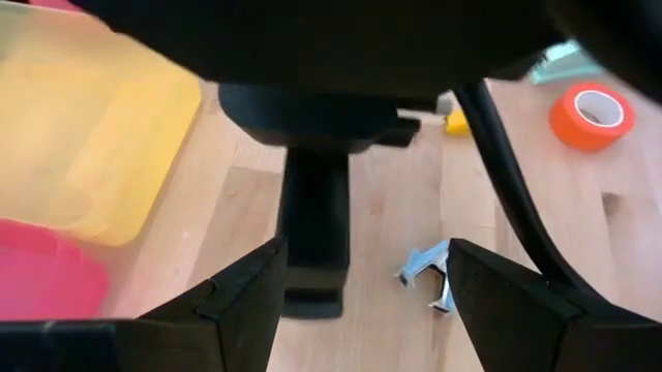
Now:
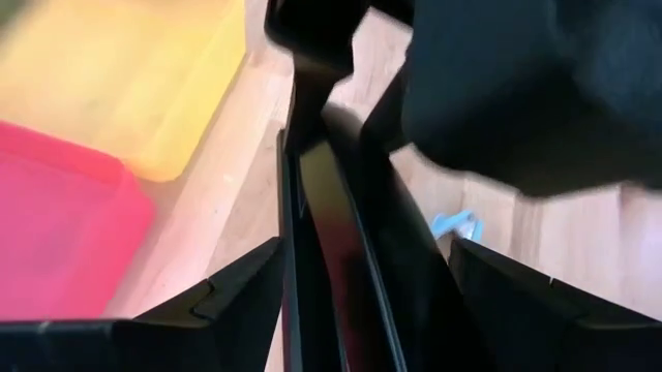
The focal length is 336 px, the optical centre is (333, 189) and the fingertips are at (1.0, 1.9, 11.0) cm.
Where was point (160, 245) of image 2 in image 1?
[117, 313]
